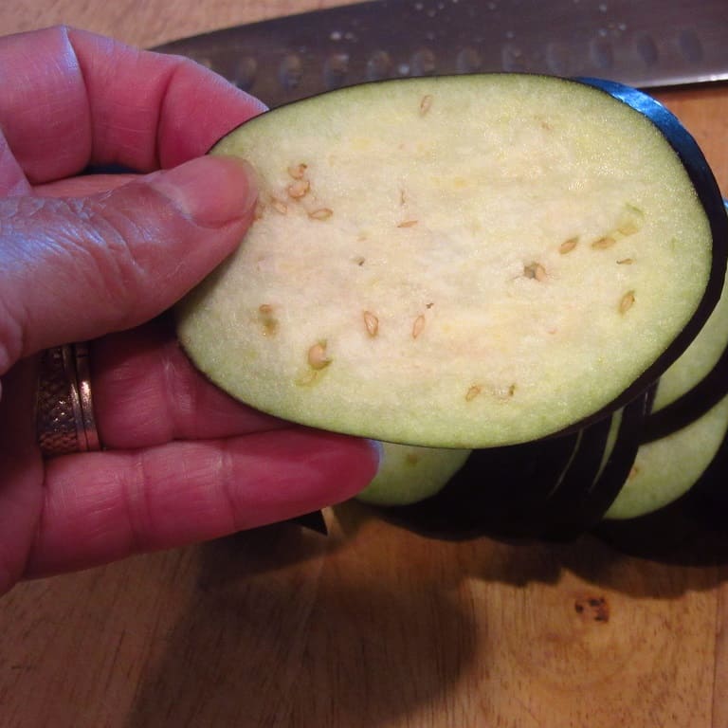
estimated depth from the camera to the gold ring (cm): 21.7
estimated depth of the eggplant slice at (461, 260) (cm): 19.3
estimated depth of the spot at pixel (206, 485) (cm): 22.2
